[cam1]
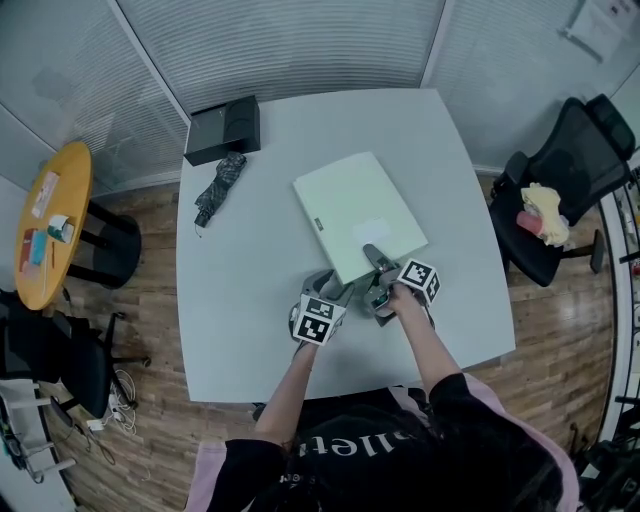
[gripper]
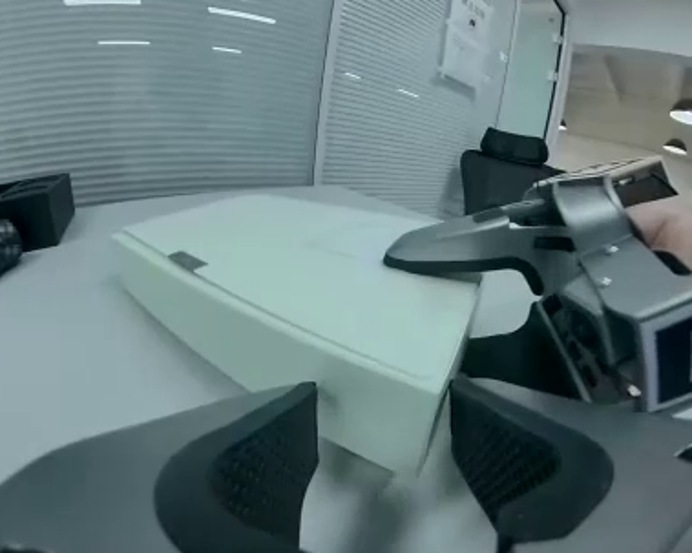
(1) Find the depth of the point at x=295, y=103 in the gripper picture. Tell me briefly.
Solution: Estimated at 721 mm.
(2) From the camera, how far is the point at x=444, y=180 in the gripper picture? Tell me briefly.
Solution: The point at x=444, y=180 in the gripper picture sits about 1223 mm away.
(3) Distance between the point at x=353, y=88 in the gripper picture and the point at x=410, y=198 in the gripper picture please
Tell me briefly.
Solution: About 521 mm, straight-line.
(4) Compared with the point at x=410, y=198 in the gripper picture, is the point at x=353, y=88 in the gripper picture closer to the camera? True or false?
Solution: true
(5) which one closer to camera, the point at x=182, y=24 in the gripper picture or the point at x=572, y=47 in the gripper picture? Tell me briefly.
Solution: The point at x=182, y=24 in the gripper picture.
